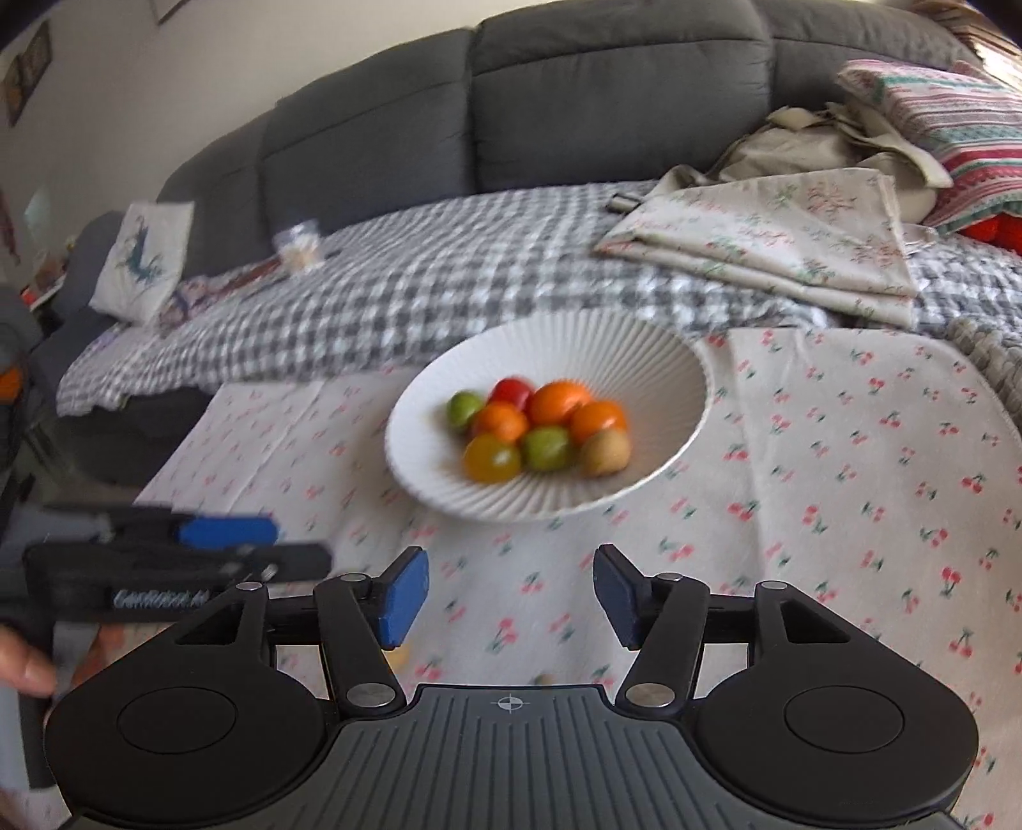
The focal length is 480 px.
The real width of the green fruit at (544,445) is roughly 2.8 cm.
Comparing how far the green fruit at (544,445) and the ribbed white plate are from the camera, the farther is the ribbed white plate.
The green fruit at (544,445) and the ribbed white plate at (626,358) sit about 11.1 cm from each other.
